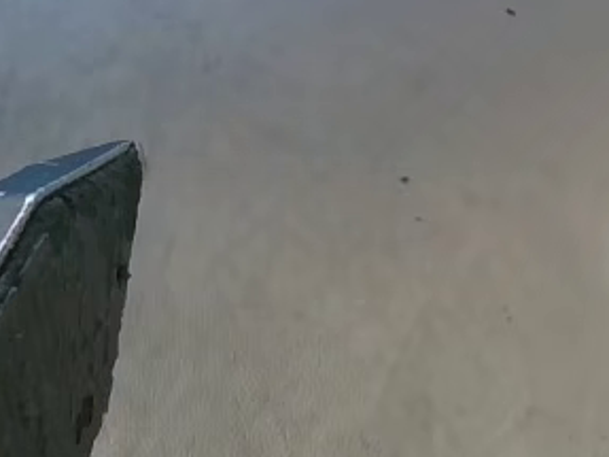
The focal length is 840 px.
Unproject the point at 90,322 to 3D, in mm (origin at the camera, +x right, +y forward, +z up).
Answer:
(-21, 87, -9)

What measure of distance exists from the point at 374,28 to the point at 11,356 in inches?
4.15

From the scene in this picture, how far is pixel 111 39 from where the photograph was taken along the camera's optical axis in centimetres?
14.7

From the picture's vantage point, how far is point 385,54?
0.15 meters

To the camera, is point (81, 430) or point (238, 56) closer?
point (81, 430)

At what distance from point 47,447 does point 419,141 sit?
86 millimetres

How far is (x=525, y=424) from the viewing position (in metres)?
0.12

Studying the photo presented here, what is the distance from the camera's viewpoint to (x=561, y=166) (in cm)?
14.4

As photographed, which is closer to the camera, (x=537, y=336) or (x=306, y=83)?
(x=537, y=336)

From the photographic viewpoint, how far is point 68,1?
0.15 meters

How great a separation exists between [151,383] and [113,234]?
1.15 inches

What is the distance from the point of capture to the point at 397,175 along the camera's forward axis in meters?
0.14

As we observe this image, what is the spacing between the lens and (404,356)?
123 mm

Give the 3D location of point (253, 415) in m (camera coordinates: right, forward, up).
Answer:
(-0.006, 0.116, -0.024)

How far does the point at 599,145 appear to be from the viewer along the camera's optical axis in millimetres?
147

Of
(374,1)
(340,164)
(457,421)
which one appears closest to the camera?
(457,421)

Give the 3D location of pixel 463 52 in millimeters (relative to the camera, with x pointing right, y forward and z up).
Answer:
(30, 155, 33)

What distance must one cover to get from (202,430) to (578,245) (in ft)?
0.21

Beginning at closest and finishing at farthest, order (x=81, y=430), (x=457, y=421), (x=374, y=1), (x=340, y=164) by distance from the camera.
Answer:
(x=81, y=430), (x=457, y=421), (x=340, y=164), (x=374, y=1)

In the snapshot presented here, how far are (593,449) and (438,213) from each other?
0.04 m

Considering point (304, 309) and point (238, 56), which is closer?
point (304, 309)

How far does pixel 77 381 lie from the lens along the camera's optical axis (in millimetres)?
84
